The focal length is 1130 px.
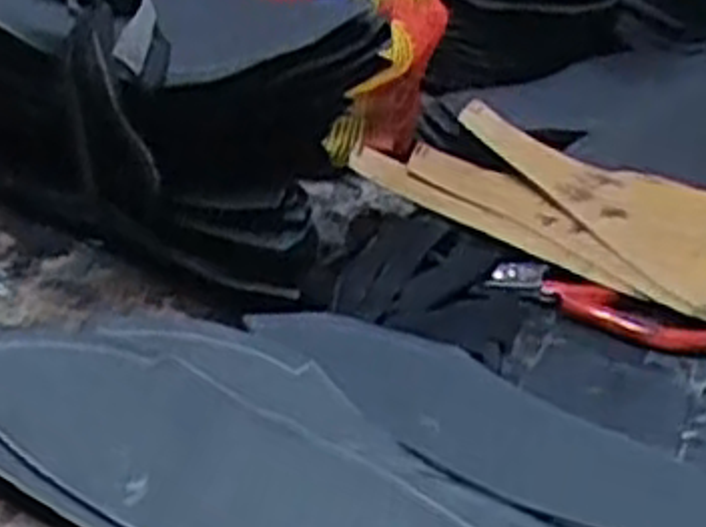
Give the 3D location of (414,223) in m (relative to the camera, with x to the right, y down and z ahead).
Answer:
(0.030, -0.019, 0.548)

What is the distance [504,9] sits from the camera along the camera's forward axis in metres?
0.662

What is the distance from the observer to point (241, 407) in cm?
42.3

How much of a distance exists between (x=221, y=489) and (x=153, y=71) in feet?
0.566

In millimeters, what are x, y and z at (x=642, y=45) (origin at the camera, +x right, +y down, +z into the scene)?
(183, -138, 708)

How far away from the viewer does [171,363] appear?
435 mm

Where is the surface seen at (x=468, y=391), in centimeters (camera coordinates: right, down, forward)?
(4.7, 5.2, 45.6)

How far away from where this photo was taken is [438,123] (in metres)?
0.578

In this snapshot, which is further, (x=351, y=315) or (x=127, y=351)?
(x=351, y=315)

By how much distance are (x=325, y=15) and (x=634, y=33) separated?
1.063 feet

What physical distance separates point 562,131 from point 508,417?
0.686 feet

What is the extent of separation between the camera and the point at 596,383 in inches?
19.15

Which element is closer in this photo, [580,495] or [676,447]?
[580,495]

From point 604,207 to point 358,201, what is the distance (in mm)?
129

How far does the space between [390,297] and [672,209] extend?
0.163 m

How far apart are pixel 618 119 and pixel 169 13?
26.4 centimetres

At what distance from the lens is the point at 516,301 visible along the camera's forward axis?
52.4 cm

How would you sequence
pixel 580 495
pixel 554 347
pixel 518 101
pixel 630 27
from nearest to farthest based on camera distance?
1. pixel 580 495
2. pixel 554 347
3. pixel 518 101
4. pixel 630 27

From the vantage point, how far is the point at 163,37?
471 mm

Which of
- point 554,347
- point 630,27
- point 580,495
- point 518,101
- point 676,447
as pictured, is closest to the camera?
point 580,495

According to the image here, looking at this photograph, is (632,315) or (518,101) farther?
(518,101)

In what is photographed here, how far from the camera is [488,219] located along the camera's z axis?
1.840 ft

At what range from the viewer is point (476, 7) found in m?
0.671
